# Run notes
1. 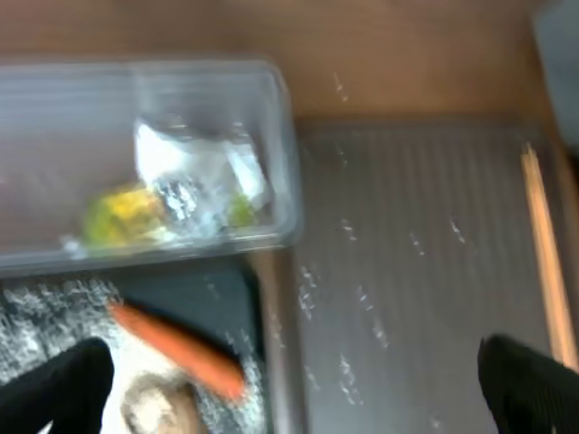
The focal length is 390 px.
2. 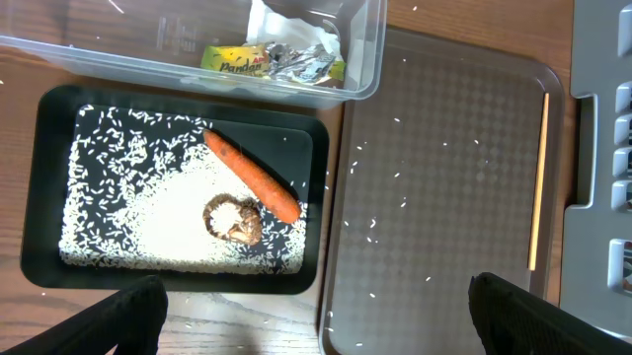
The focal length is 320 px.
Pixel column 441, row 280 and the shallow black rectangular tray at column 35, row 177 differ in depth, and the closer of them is the shallow black rectangular tray at column 35, row 177.
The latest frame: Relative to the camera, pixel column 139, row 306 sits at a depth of 82 millimetres.
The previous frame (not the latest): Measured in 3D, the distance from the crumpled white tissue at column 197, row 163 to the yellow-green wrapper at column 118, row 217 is 81 millimetres.
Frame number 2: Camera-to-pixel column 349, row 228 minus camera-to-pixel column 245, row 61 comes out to 53 millimetres.
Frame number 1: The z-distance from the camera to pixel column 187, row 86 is 302 millimetres.
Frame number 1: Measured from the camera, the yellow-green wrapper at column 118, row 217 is 326 millimetres away.
